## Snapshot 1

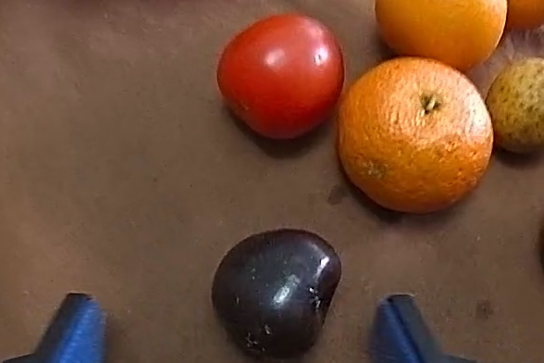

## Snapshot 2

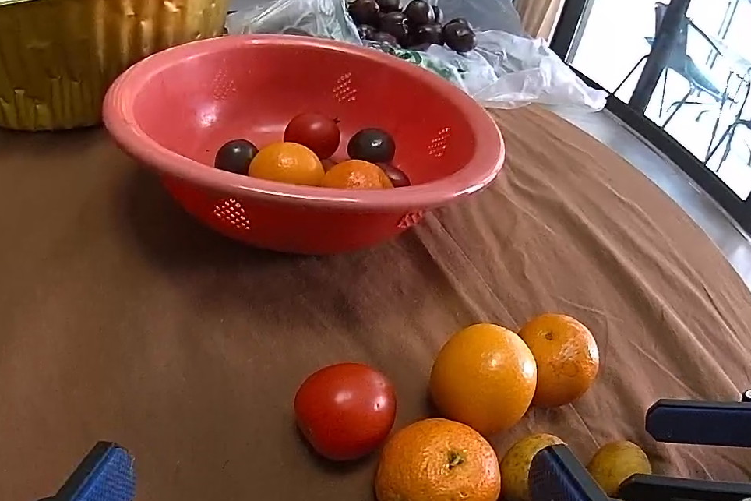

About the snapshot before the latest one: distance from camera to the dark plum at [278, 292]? 11.5 centimeters.
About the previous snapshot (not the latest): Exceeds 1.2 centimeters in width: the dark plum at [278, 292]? Yes.
